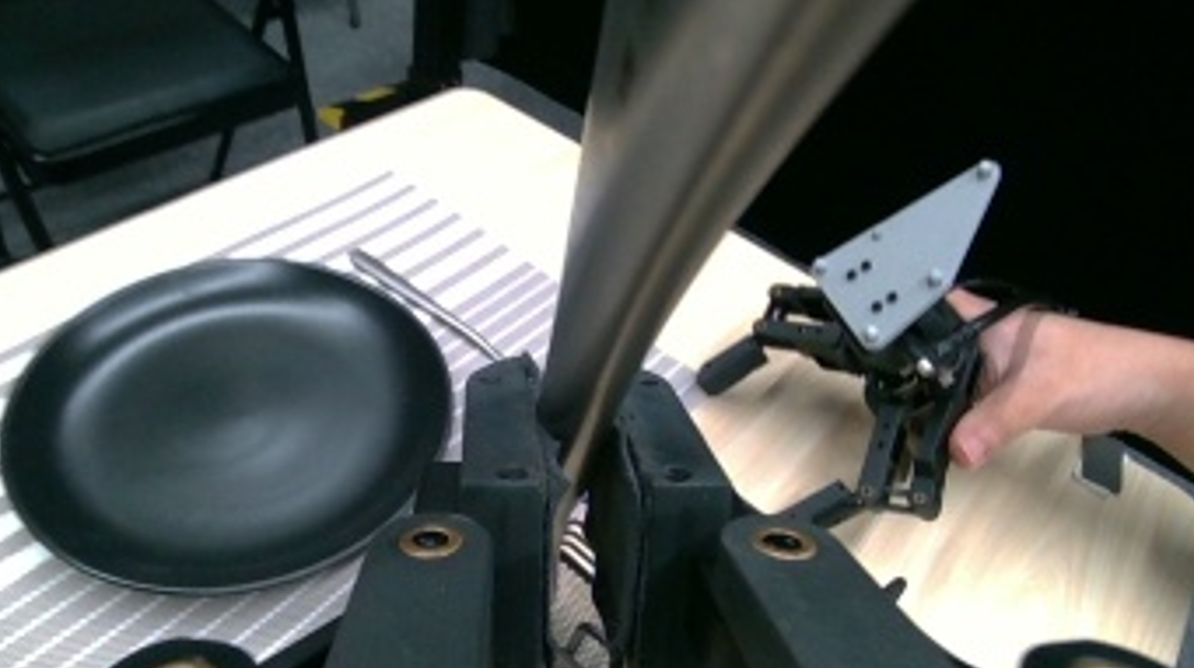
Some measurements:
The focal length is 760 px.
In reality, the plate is 20.4 cm wide.
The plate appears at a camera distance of 38.2 cm.
